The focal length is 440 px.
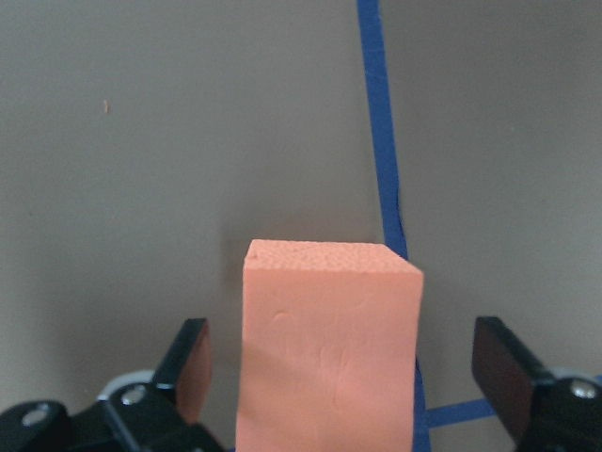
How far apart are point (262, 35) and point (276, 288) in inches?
4.42

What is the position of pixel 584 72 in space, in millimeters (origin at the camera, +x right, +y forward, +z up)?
(126, 200, 70)

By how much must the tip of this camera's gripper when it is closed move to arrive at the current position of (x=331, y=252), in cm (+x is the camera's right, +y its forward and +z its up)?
(-0.3, 1.3, 2.8)

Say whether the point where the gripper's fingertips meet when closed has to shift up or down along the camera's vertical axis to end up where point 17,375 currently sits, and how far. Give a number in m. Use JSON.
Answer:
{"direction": "down", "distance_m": 0.028}

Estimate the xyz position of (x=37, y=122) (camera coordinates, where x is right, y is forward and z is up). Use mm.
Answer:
(-114, 184, 43)

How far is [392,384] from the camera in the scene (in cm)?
14.5

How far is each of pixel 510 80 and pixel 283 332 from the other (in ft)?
0.497

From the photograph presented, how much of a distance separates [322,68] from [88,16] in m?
0.099

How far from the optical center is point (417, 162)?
199 mm

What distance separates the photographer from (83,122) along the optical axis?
7.30 inches

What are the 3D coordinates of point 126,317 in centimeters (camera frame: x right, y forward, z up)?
(-8.1, 19.6, -4.2)

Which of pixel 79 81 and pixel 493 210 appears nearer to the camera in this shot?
pixel 79 81

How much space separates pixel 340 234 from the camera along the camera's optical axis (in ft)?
0.655

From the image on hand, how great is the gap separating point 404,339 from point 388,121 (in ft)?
0.321

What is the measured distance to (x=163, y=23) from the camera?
183 millimetres

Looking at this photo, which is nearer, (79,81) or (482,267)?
(79,81)

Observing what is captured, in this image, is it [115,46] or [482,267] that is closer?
[115,46]

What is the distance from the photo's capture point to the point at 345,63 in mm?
191

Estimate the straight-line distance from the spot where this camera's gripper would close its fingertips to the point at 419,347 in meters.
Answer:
0.067

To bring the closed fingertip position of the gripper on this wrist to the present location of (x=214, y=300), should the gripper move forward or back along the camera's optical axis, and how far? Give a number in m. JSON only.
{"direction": "forward", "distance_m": 0.039}

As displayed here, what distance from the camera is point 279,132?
19.2 cm

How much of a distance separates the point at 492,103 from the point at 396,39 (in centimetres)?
5.2

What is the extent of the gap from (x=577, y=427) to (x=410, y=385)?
0.063 meters

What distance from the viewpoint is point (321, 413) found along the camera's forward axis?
5.63 inches

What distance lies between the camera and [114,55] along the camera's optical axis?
0.183 metres
